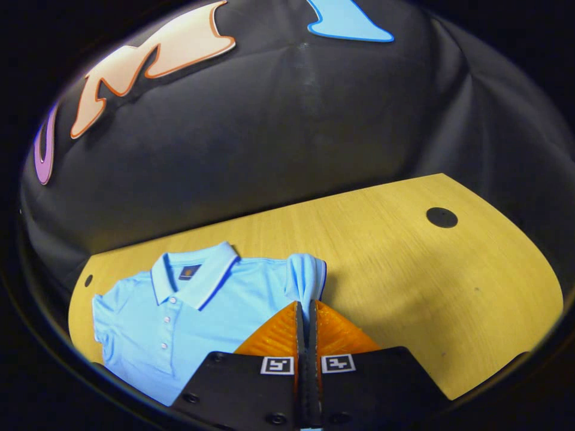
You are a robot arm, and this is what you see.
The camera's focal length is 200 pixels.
Measured in 3D, the distance from pixel (x=251, y=206) to pixel (x=448, y=227) is 32cm.
For pixel (x=245, y=205) versus pixel (x=378, y=200), the deeper object is pixel (x=245, y=205).
Judging by eye, pixel (x=448, y=227) is 20cm from the camera.
